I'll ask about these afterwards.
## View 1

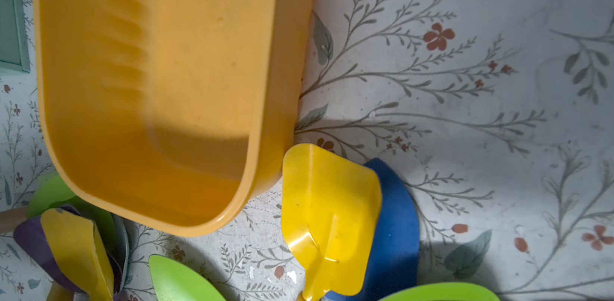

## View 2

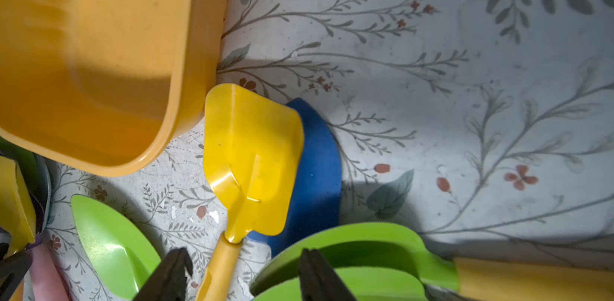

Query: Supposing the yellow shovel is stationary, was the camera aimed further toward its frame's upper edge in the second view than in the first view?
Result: no
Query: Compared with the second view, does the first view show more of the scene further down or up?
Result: up
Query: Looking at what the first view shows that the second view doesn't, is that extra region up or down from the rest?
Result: up
